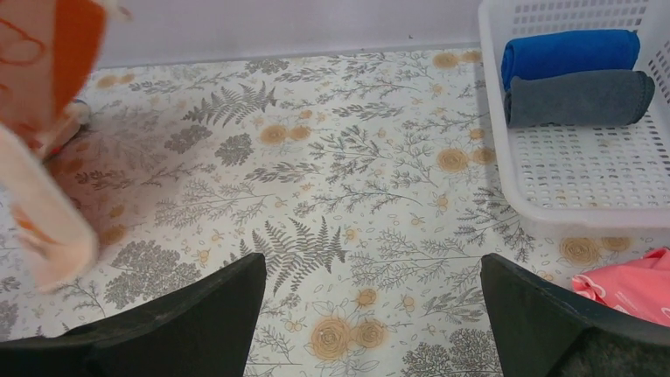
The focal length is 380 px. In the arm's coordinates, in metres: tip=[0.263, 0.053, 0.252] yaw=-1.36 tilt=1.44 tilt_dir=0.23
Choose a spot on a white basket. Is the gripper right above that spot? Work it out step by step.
White basket: at (639, 178)
Spot straight below the gripper: (410, 370)
Gap right in the image: about 0.275 m
Gap up in the image: about 0.203 m
Image right, in the arm's axes = (cos(yaw), sin(yaw)) = (cos(-1.36), sin(-1.36)) = (0.209, -0.978)
Image up, in the arm's axes = (-sin(yaw), cos(yaw)) = (0.978, 0.209)
Move = gap right * image right + gap up * image up = 0.275 * (0.209, -0.978) + 0.203 * (0.978, 0.209) = (0.256, -0.227) m
Goal = tip + move = (0.263, 0.053) + (0.256, -0.227) = (0.519, -0.174) m
Distance to move = sqrt(0.256^2 + (-0.227)^2) = 0.342 m
Lined up (within 0.02 m)? 0.342 >= 0.02, so no
